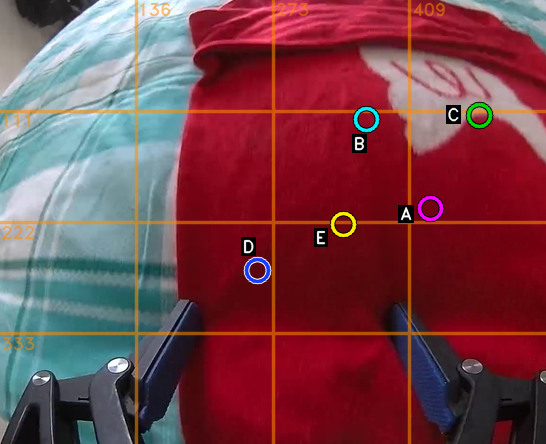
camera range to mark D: 0.113 metres
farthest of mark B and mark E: Mark B
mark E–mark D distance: 0.039 metres
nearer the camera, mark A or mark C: Mark A
